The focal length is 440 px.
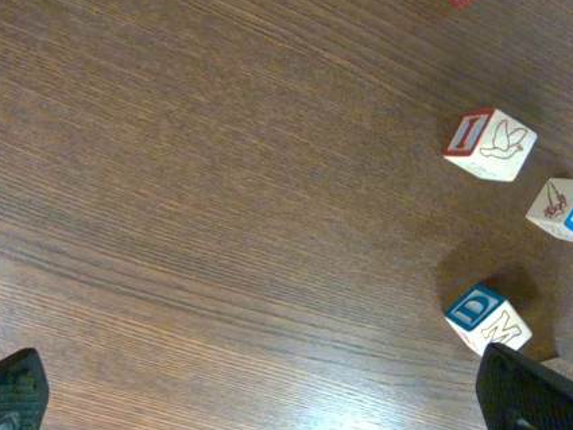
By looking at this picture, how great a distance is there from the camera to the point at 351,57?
25.1 centimetres

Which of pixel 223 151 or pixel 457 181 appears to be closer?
pixel 223 151

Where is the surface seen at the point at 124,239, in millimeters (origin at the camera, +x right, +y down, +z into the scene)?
(-91, 14, 242)

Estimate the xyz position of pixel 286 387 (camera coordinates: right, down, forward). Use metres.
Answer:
(0.000, 0.108, 0.273)

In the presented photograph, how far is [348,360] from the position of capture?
279 millimetres

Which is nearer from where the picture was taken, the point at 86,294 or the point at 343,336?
the point at 86,294

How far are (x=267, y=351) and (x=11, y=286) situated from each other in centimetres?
15.1

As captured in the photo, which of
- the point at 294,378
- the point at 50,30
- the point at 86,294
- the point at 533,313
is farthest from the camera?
the point at 533,313

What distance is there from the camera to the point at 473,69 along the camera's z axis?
10.49 inches

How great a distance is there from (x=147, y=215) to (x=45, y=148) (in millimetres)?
64

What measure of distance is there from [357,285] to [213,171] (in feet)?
0.366

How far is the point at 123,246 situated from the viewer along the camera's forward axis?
24.2cm

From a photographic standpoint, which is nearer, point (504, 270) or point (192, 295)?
point (192, 295)

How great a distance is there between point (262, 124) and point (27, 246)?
146 millimetres

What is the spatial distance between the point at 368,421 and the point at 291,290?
105 mm

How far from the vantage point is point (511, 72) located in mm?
272

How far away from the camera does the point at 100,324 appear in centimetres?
24.6

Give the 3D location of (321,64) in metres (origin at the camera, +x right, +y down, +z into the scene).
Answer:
(0.019, -0.085, 0.249)

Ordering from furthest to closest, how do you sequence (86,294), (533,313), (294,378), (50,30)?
(533,313)
(294,378)
(86,294)
(50,30)

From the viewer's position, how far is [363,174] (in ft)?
0.862

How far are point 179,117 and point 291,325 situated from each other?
0.456 feet

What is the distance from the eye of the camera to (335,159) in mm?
258

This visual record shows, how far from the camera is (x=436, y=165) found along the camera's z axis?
0.888 feet
